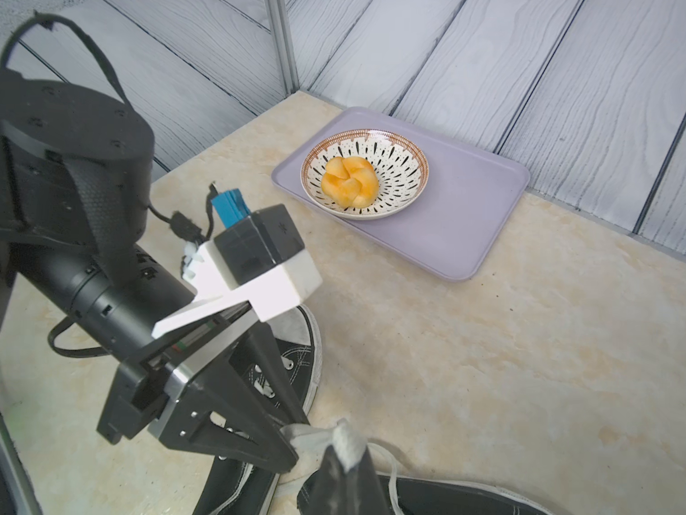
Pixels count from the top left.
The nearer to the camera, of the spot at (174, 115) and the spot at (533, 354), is the spot at (533, 354).
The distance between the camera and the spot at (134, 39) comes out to 0.515 meters.
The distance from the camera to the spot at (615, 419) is 0.300 meters.
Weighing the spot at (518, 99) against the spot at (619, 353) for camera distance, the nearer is the spot at (619, 353).
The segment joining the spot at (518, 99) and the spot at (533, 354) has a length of 0.348 meters.
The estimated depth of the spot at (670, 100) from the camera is 0.362 meters.
